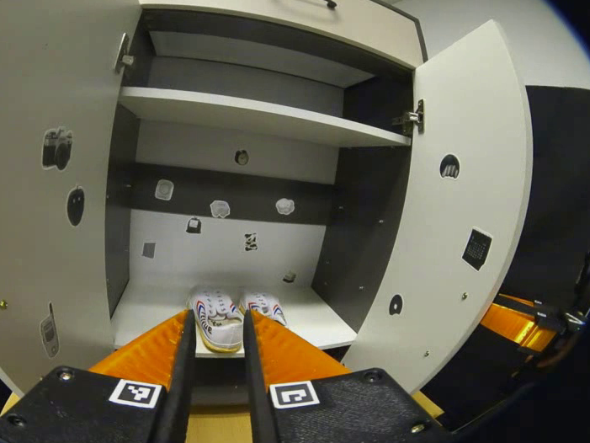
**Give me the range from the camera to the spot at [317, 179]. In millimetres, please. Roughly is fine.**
668 mm

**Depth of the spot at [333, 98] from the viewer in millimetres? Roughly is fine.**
618 mm

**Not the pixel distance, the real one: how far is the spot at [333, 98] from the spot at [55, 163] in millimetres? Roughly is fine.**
641 mm

